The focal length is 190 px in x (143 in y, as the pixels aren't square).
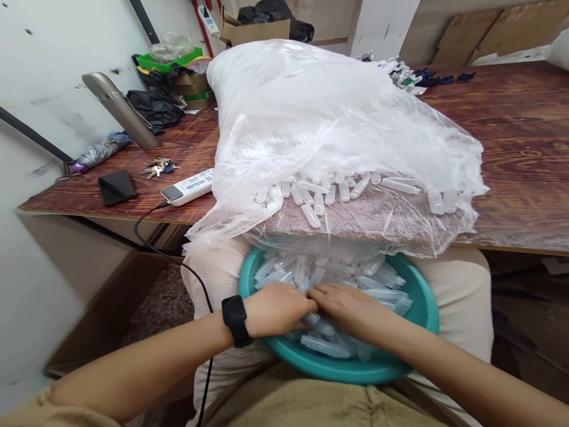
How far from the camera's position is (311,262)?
40.5cm

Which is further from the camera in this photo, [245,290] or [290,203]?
[290,203]

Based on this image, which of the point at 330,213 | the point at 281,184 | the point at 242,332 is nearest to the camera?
the point at 242,332

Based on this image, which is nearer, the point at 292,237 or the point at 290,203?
the point at 292,237

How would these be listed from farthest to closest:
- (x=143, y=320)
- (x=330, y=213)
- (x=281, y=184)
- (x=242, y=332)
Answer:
(x=143, y=320), (x=281, y=184), (x=330, y=213), (x=242, y=332)

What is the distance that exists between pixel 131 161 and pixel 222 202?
500 millimetres

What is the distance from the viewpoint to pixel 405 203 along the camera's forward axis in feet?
1.227

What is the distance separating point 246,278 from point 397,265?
275mm

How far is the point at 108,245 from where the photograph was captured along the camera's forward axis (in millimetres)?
679

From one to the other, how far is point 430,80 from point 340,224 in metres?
0.972

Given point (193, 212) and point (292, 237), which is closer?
point (292, 237)

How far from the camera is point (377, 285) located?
356mm

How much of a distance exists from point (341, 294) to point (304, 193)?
0.794ft

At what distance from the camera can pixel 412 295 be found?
0.336 meters

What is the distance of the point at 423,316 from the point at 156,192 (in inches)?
23.02

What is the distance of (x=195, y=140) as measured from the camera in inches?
24.12

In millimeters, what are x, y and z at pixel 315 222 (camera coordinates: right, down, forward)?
(52, 20, 335)

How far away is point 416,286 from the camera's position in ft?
1.091

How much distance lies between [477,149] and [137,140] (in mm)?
858

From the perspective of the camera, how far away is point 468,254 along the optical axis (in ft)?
1.186

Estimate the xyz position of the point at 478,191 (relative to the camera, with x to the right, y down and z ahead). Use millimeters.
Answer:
(316, -48, 348)

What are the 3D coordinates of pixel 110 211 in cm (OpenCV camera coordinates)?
(-39.4, -0.5, 37.9)

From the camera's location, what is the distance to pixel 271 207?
1.164 feet
